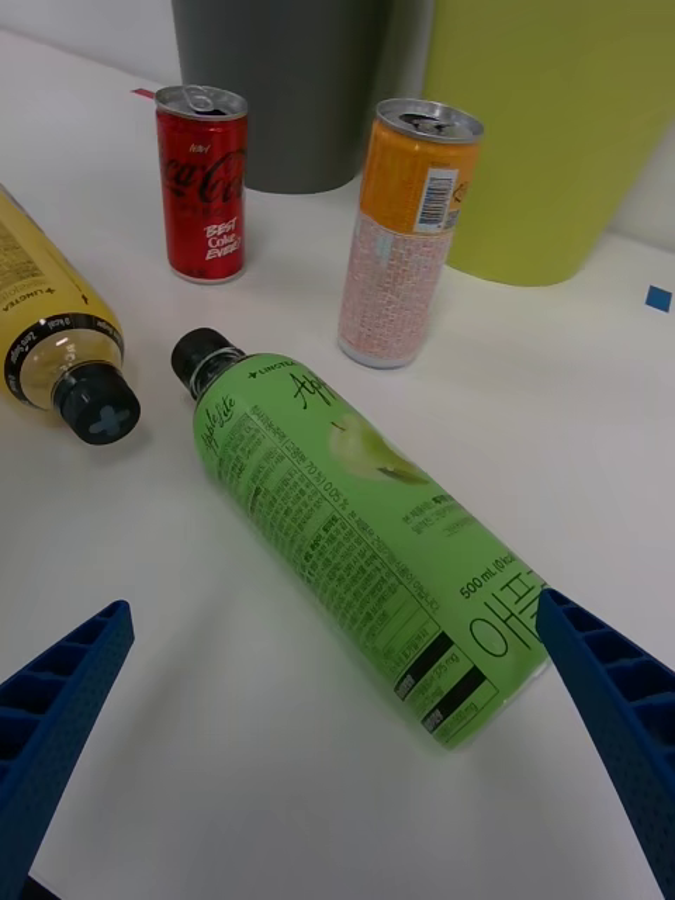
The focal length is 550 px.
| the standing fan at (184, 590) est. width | standing fan not found |
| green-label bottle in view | yep |
